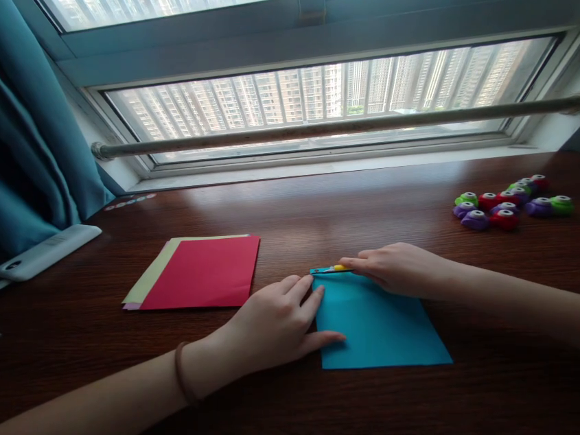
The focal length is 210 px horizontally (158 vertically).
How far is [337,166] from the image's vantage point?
2.058ft

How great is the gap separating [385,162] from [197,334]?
2.199ft

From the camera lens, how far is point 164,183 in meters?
0.638

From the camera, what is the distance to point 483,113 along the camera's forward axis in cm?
44.6

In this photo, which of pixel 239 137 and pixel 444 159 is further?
pixel 444 159

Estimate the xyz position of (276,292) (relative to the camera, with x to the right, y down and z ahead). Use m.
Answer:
(-0.014, 0.107, 0.241)

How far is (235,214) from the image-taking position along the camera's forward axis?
474mm

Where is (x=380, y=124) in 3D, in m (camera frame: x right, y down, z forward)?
(0.209, -0.283, 0.470)

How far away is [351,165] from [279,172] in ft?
0.726

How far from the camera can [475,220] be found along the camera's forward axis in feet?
1.112

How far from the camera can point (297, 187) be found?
0.552 meters

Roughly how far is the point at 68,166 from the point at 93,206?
152 mm

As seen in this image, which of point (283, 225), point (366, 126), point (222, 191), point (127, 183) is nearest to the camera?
point (283, 225)

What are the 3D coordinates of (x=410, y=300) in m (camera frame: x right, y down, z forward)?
(0.141, 0.128, 0.262)

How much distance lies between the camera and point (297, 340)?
0.714ft

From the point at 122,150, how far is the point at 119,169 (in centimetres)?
10.4

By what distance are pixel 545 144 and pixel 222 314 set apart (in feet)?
2.947

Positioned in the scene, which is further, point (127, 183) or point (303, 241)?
point (127, 183)

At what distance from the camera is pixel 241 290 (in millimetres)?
304

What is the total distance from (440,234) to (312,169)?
40.0cm

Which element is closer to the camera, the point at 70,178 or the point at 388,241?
the point at 388,241

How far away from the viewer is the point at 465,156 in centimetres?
60.1

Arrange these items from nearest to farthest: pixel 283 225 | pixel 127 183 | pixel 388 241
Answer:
pixel 388 241
pixel 283 225
pixel 127 183
